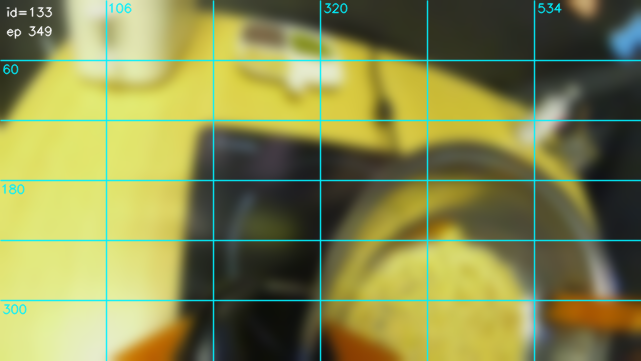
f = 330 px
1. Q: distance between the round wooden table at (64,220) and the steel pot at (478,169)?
32.8 centimetres.
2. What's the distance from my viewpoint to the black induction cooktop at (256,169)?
25.2 centimetres.
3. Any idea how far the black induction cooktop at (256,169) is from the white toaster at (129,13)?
21.2 centimetres.
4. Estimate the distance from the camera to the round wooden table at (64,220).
21.1 centimetres.
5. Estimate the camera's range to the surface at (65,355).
15.4 centimetres.
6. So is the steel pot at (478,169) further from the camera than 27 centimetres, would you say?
Nope.
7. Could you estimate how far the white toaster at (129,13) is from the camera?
22.8 centimetres.
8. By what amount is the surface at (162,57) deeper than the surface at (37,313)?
13.7 centimetres.
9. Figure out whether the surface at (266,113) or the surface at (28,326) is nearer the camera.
The surface at (28,326).
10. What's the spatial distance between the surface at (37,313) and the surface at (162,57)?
31.4 centimetres.
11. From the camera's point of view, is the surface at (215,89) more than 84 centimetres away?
Nope.
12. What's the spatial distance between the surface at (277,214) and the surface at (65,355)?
21.8 centimetres.
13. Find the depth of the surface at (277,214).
23.9 centimetres.
